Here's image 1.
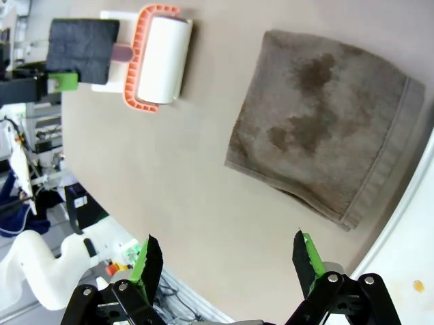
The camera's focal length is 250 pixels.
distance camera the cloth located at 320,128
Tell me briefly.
Approximately 22.3 centimetres.
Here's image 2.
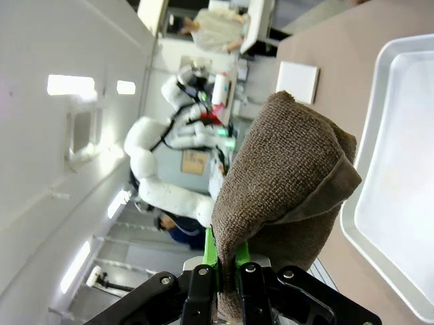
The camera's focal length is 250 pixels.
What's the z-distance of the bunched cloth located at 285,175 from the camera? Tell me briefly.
Looks like 10.9 centimetres.
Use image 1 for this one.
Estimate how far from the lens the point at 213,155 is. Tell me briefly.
Looks like 32.2 centimetres.
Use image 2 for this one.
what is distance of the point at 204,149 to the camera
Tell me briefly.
About 290.9 centimetres.
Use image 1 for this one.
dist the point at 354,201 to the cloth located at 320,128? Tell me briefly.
Roughly 7.7 centimetres in a straight line.
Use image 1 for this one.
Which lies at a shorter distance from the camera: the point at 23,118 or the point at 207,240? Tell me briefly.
The point at 207,240 is in front.
